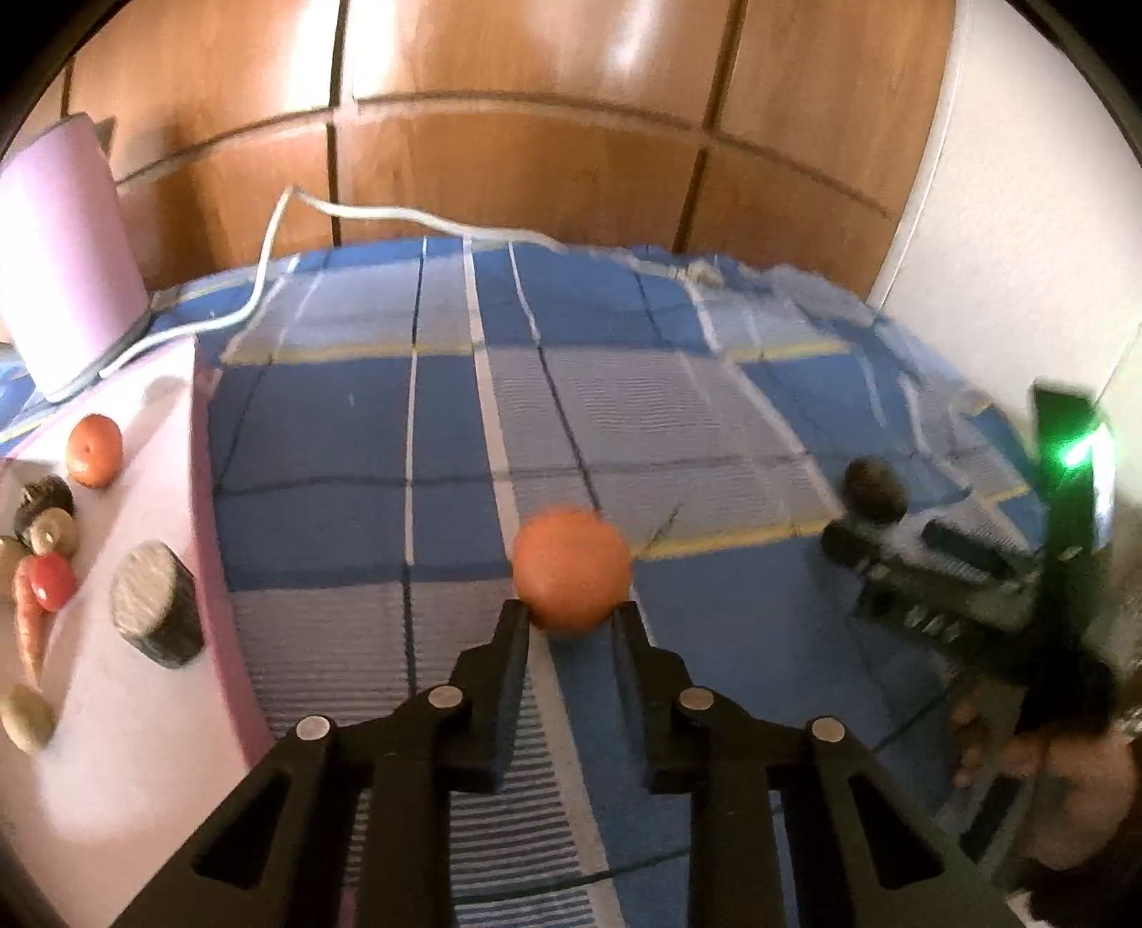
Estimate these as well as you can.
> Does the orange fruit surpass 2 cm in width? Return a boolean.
true
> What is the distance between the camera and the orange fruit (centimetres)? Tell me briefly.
Roughly 12 cm from the viewpoint.
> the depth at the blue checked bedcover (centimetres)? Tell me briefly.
Close to 18 cm.
